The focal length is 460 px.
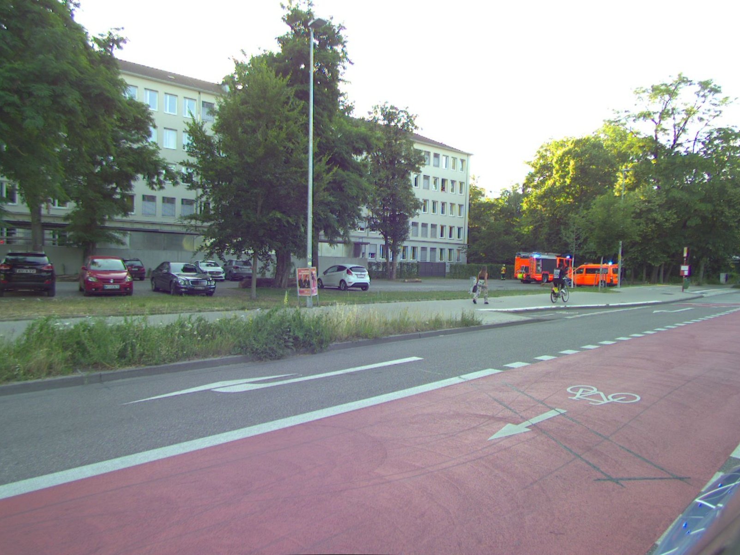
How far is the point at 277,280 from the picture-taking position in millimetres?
25106

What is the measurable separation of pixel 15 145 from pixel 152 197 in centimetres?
3291

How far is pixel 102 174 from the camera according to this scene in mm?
28617

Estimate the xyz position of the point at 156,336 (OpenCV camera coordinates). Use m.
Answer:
(-3.28, 0.88, 6.86)

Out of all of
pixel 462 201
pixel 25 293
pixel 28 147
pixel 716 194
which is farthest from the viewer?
pixel 462 201

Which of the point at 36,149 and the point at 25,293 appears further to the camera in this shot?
the point at 25,293

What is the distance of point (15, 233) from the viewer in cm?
3611

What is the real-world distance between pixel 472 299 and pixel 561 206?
47.3 m

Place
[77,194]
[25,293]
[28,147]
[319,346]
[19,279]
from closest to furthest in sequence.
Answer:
[319,346], [28,147], [19,279], [25,293], [77,194]

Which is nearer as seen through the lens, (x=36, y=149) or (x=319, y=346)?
(x=319, y=346)

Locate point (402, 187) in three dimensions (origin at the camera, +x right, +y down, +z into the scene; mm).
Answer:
(2865, -7883, 41841)

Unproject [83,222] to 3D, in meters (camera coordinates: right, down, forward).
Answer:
(-18.01, -3.34, 27.78)

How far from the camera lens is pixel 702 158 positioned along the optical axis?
45.2 meters

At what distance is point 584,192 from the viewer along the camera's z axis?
60.8m

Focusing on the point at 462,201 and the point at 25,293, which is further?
the point at 462,201

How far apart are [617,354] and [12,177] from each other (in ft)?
59.3

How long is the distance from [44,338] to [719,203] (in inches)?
2248

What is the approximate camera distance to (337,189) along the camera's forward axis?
23937 mm

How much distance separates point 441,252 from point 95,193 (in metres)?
47.6

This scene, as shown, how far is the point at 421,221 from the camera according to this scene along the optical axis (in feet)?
208

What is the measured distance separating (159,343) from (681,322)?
14.7 metres

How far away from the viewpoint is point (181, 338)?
751 centimetres

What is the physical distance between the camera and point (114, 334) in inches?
282
